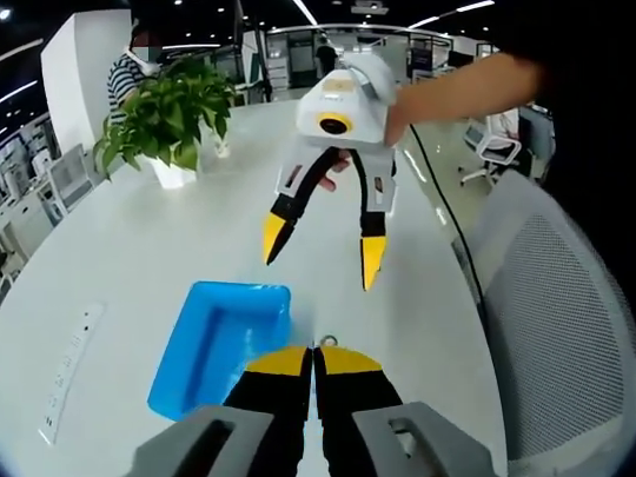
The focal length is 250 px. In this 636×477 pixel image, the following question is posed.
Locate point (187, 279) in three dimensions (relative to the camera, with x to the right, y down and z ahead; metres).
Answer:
(-0.201, 0.065, 0.344)

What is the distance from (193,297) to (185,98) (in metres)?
0.43

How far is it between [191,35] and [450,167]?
5.38m

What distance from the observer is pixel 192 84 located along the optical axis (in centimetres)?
45.3

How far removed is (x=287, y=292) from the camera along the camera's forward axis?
0.851 ft

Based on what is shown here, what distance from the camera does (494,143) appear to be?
4.835 feet

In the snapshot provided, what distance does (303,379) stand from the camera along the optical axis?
7.8 cm

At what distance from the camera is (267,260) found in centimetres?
24.1

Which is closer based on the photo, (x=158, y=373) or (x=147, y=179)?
(x=158, y=373)

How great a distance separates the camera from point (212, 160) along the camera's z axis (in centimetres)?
72.1

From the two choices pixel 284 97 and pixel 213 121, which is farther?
pixel 284 97

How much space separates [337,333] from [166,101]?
544 millimetres

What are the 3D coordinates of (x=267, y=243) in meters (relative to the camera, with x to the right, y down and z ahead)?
(-0.048, 0.005, 0.236)

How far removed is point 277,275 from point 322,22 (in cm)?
614.3

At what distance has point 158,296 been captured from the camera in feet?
1.04

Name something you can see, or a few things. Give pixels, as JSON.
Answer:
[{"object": "office chair", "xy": [565, 305]}]

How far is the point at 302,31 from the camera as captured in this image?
4.24 m
